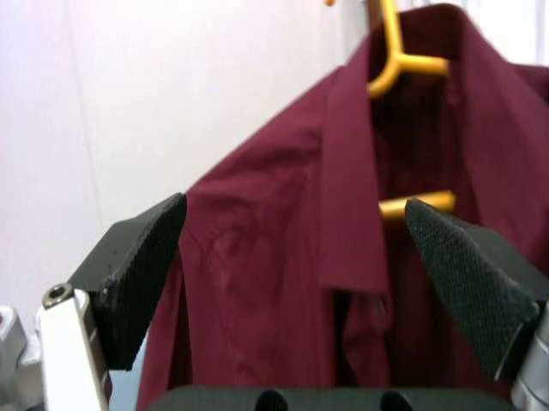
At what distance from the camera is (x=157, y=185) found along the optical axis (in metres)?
0.645

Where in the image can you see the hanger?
[399, 61]

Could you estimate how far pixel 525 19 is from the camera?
24.20 inches

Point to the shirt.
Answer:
(283, 266)
